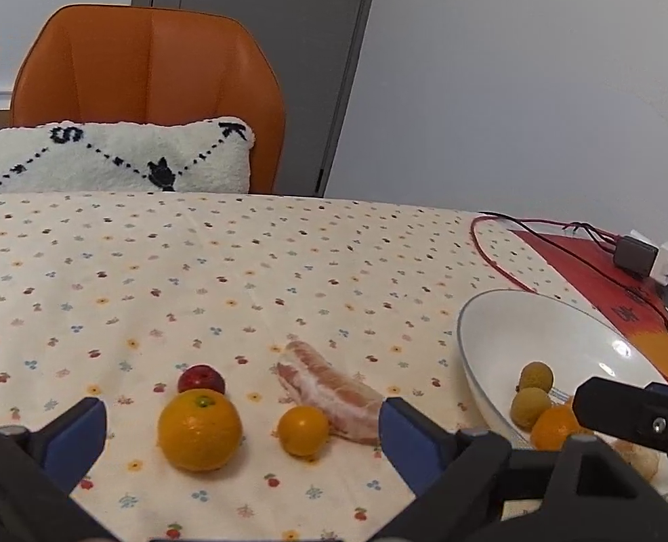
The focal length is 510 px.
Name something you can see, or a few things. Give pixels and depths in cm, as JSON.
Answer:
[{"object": "small red fruit", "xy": [201, 378], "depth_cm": 25.1}, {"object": "white cushion", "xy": [110, 155], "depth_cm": 69.1}, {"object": "orange chair", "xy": [150, 83], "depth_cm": 82.2}, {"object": "small orange fruit", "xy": [304, 430], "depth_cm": 24.1}, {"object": "peeled pomelo segment", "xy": [330, 391], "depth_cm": 26.8}]

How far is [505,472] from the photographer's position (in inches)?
3.54

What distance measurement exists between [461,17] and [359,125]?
66.3 centimetres

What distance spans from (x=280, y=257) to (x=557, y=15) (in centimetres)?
109.5

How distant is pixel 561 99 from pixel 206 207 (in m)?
0.99

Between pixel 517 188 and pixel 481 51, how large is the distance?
0.42 meters

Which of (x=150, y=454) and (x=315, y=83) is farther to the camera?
(x=315, y=83)

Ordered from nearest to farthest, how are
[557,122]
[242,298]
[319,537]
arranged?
[319,537] < [242,298] < [557,122]

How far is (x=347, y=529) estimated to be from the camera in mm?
215

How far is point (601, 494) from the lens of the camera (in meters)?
0.08

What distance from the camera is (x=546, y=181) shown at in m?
1.16

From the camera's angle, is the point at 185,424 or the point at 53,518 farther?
the point at 185,424

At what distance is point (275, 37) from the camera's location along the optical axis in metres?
1.75

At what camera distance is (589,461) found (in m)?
0.09

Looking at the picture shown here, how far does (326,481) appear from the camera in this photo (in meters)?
0.24

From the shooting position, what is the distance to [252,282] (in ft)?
1.23

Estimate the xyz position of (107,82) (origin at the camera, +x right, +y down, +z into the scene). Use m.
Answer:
(-0.378, -0.332, 0.762)

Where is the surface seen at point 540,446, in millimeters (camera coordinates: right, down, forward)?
(124, 99, 264)
